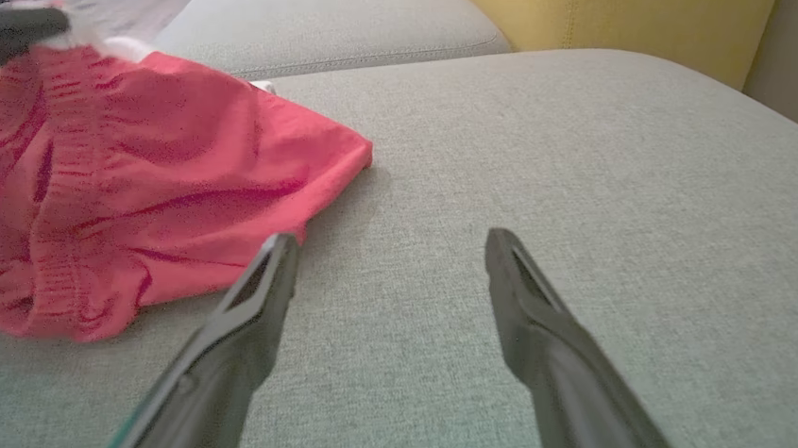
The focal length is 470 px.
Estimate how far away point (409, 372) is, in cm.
18.1
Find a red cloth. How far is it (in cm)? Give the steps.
Location: (75, 211)
Edge pixels: (65, 335), (163, 53)
Apparent size = sqrt((163 - 65)^2 + (335 - 53)^2) = 299 px
Actual size: about 12.9 cm
Distance = focal length * actual size / apparent size = 470 * 12.9 / 299 = 20.3 cm
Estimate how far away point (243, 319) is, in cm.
8.4
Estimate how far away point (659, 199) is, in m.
0.250
